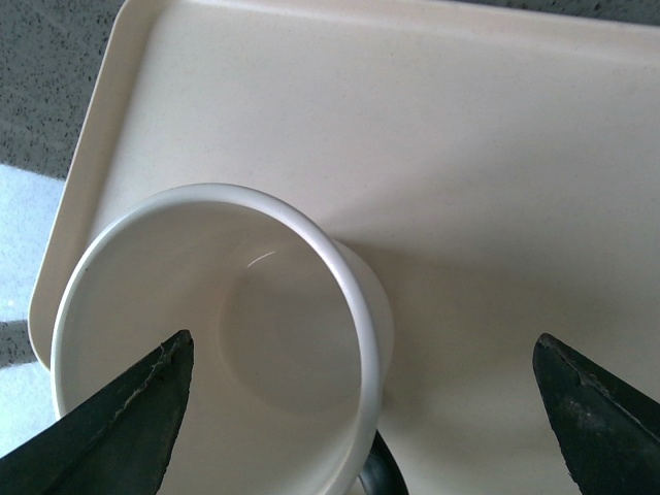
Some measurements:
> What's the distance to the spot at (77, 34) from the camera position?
9.4 inches
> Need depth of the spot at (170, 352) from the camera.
3.5 inches
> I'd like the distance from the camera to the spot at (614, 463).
3.0 inches
